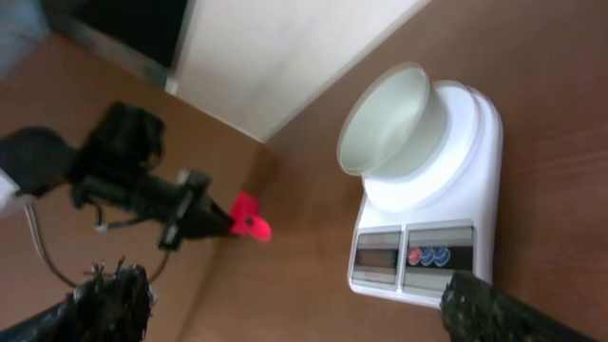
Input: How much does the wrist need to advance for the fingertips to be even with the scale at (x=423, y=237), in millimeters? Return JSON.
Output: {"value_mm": 149}
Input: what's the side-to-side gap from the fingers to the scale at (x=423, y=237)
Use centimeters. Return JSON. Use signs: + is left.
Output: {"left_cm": -10.6}
